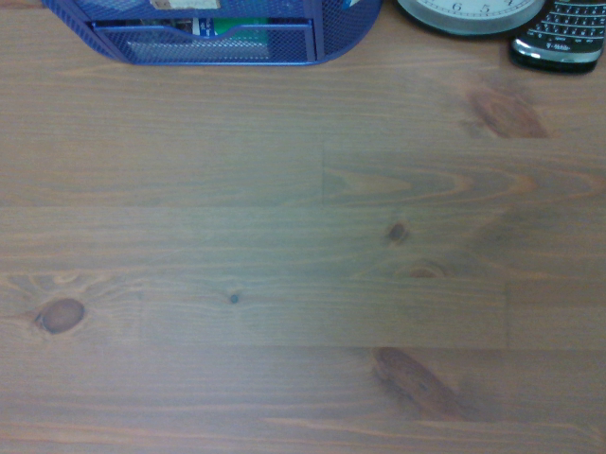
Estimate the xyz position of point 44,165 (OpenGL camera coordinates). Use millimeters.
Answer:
(-164, 36, -366)

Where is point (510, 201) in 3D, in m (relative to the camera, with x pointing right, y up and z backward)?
(0.126, 0.012, -0.353)

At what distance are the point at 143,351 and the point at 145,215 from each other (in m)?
0.084

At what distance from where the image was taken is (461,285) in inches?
13.82

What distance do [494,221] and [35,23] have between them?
31.7cm

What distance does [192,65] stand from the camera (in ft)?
1.202

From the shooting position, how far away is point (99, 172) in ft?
1.194

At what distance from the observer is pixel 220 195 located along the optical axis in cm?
36.0

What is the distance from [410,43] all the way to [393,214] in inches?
4.26

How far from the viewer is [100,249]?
14.21 inches

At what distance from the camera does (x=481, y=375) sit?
1.138 ft

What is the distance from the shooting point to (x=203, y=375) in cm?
35.3

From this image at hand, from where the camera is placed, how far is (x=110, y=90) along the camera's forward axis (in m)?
0.367

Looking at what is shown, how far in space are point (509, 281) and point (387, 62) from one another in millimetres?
154

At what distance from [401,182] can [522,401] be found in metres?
0.150

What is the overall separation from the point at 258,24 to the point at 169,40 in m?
0.057

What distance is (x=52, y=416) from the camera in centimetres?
35.5

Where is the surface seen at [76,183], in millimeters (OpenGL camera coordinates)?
(-144, 24, -364)
